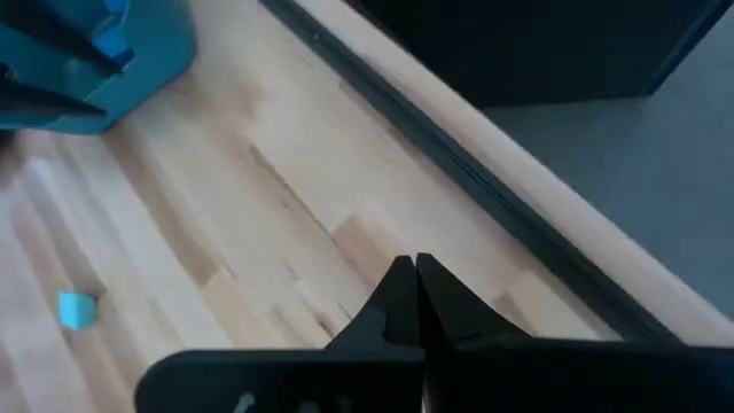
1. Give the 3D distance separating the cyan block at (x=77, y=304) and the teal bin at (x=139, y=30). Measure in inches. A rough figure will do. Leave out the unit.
11
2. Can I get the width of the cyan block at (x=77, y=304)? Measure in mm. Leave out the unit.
35
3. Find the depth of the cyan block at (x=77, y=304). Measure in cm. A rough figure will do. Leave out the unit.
37
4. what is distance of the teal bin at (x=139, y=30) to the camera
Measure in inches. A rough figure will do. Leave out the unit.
12
